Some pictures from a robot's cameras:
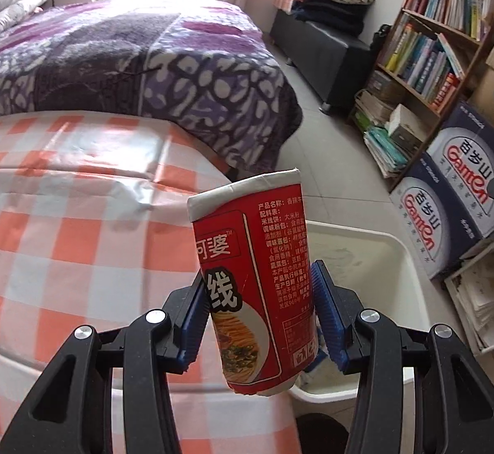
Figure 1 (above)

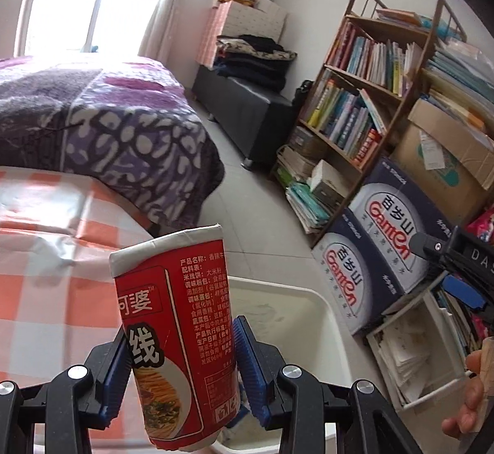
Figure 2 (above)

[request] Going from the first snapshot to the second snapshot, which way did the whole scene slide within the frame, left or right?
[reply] Left
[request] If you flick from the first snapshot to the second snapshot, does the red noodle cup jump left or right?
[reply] Left
